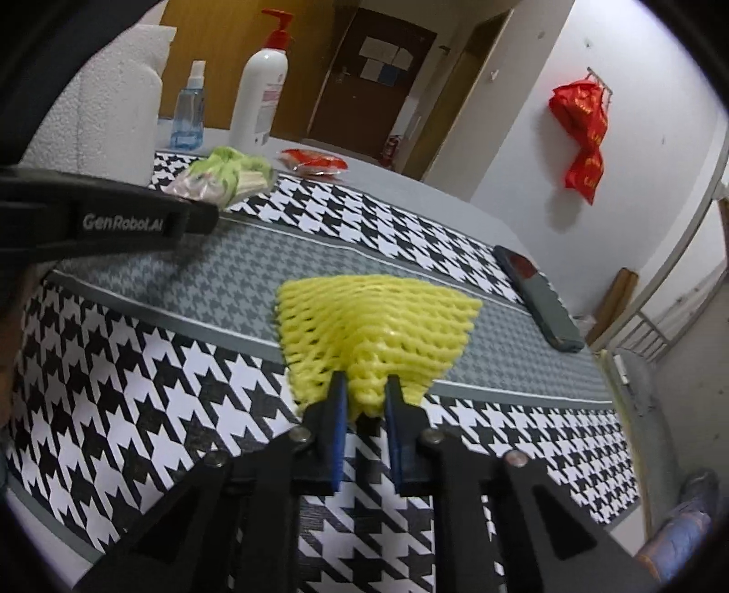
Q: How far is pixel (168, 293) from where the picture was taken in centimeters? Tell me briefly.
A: Roughly 13.1 cm.
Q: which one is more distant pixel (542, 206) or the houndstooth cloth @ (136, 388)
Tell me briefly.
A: Pixel (542, 206), I'd say.
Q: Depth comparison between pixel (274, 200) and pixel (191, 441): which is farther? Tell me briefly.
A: Pixel (274, 200) is farther.
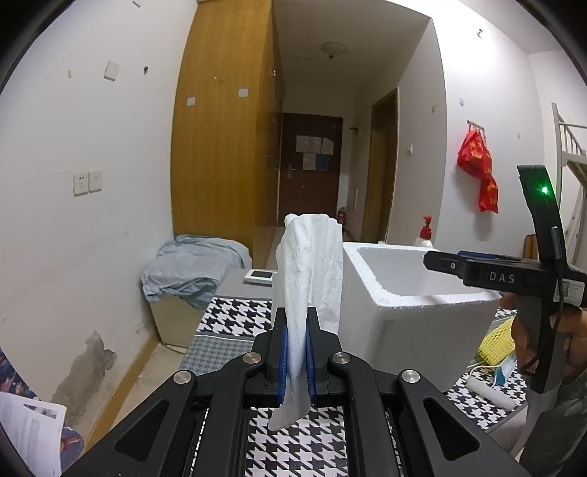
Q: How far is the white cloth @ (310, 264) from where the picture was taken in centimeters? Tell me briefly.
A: Roughly 13.0 cm.
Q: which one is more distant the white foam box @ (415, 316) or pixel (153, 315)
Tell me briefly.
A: Pixel (153, 315), I'd say.
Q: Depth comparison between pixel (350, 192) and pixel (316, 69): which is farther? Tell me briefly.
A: Pixel (350, 192) is farther.
